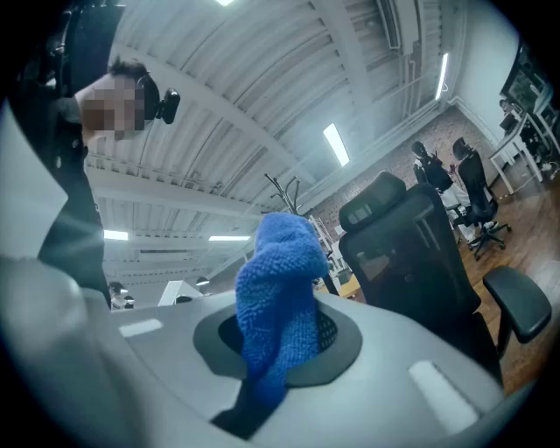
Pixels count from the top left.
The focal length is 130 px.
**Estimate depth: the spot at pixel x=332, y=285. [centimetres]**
71.4

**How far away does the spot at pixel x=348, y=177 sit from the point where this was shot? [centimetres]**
289.4

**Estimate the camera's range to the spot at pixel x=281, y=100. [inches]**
55.0

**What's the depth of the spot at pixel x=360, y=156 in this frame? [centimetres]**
245.9

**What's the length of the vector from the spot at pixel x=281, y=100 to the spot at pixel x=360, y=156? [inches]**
79.8

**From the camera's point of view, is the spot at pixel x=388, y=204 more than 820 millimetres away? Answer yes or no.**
no

